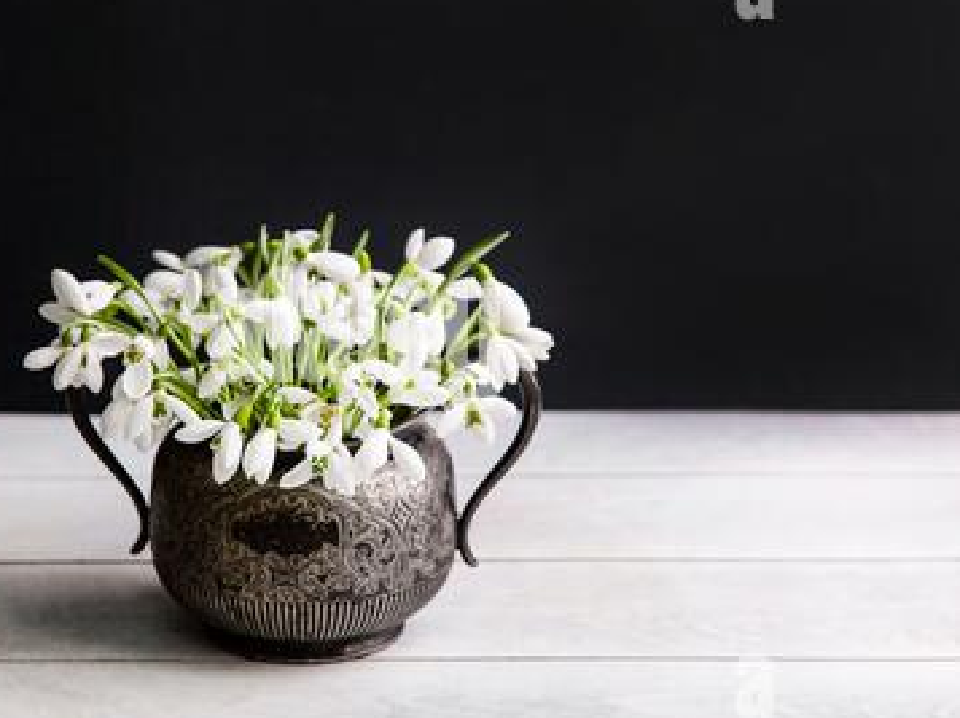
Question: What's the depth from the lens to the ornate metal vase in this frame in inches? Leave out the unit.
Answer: 34

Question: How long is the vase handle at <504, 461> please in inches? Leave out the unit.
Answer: 3

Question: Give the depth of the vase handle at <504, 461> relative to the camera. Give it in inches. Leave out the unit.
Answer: 35

